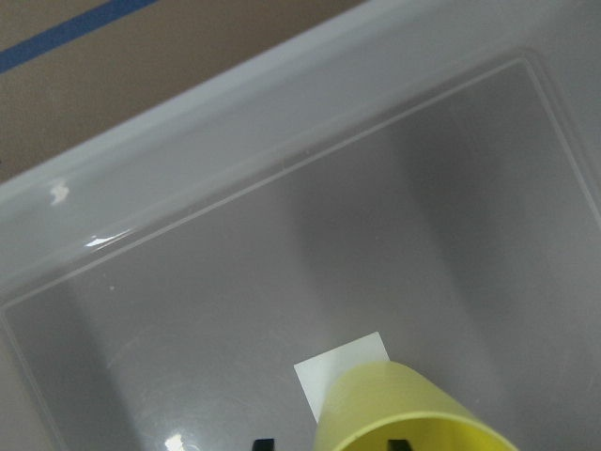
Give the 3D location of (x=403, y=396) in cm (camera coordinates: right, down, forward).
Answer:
(3.8, 6.2, 16.2)

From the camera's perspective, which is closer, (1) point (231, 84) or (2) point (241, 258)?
(1) point (231, 84)

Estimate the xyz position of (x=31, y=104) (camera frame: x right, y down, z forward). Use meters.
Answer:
(-0.136, -0.062, 0.219)

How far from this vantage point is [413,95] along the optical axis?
213mm

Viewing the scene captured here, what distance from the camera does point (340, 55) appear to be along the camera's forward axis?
21.4cm

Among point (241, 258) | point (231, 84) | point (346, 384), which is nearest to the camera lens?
point (231, 84)

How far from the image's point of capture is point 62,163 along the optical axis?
114mm

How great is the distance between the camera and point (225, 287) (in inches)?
8.54

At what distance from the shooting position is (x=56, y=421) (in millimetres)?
220

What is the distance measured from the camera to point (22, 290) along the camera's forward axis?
220 mm

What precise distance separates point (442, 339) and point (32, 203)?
0.182 metres

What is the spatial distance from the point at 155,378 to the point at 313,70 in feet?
0.563

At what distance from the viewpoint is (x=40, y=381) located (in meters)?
0.220

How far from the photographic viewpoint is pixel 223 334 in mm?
217

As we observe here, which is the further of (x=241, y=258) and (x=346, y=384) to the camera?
(x=241, y=258)

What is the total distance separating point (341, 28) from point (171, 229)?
140mm

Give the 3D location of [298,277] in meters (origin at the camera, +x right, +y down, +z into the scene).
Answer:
(-0.001, 0.024, 0.216)

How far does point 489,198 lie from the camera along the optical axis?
0.213 meters

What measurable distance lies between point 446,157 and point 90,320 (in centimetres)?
19.4

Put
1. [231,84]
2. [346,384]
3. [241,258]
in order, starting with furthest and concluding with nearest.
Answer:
[241,258], [346,384], [231,84]

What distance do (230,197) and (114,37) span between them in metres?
0.099

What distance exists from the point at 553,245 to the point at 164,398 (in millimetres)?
206

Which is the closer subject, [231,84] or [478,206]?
[231,84]
